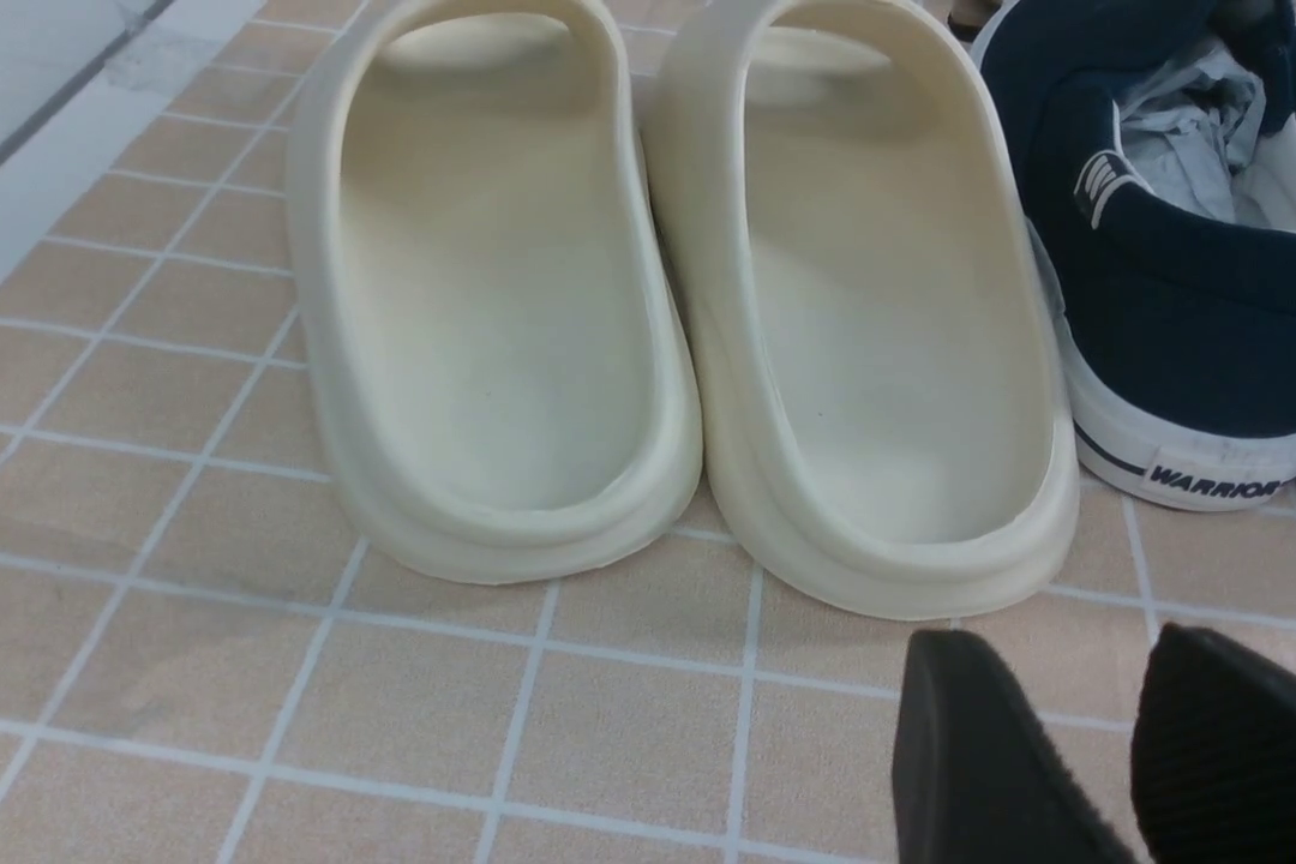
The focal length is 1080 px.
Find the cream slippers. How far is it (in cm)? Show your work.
Location: (681, 299)
Edge pixels: (301, 309), (1044, 309)
Apparent span = 1044 - 301 = 743 px
True span ~ 21.4 cm
Depth = focal length * true span / apparent span = 1080 * 21.4 / 743 = 31.1 cm
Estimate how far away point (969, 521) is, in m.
0.29
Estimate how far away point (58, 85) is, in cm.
45.0
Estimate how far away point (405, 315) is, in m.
0.33
